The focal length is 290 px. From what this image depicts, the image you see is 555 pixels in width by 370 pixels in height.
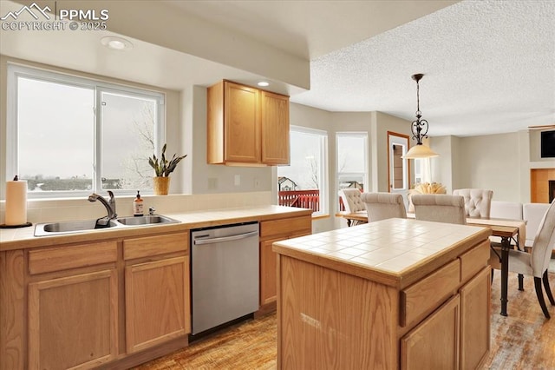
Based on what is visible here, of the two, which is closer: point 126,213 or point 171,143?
point 126,213

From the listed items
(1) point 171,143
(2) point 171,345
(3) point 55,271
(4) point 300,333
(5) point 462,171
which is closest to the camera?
(4) point 300,333

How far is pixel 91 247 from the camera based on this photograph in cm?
174

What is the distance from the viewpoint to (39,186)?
2.36m

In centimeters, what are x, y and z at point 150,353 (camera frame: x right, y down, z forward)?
(-88, 116, 201)

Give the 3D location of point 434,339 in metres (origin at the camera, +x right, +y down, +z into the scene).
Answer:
(0.64, 0.63, 1.19)

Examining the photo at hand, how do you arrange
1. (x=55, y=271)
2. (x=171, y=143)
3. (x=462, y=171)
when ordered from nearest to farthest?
(x=55, y=271), (x=171, y=143), (x=462, y=171)

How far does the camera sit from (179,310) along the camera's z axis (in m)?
2.10

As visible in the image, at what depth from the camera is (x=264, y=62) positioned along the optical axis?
2.65 metres

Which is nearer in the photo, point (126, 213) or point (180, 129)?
point (126, 213)

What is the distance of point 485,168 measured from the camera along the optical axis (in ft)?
27.1

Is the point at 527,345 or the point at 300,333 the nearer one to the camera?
the point at 300,333

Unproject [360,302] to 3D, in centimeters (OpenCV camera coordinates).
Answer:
(31, 43, 107)

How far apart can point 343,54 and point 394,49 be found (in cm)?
48

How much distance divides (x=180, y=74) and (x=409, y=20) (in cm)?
191

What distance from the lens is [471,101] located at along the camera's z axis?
4641 millimetres

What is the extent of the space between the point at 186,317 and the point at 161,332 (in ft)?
0.61

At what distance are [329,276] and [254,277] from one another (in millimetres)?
1476

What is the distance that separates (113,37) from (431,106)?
4.82 meters

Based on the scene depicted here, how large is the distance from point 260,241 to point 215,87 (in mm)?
1569

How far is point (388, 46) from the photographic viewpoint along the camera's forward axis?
9.06ft

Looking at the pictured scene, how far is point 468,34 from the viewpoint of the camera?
2.50m

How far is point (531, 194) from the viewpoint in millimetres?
7156
